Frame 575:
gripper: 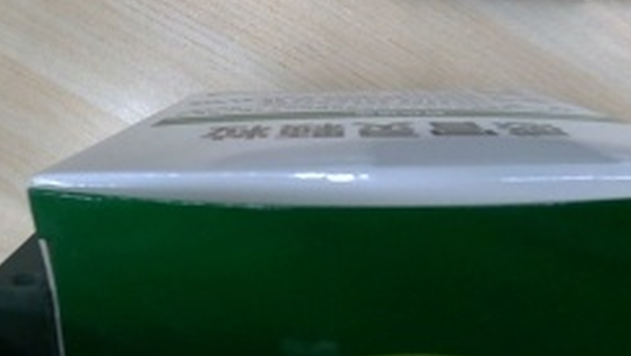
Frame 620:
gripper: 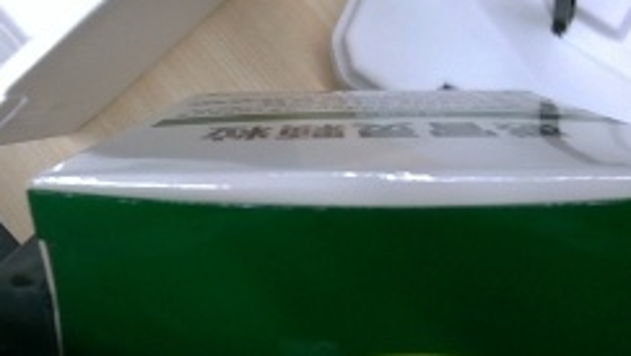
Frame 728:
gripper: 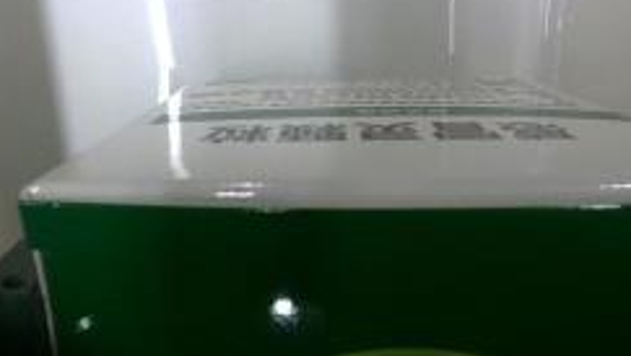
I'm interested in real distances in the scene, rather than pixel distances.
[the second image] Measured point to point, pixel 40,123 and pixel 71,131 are 5 cm apart.
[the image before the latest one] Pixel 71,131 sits 27 cm from the camera.
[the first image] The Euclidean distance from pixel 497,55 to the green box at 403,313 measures 13 cm.
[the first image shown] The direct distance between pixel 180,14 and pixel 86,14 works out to 3 cm.
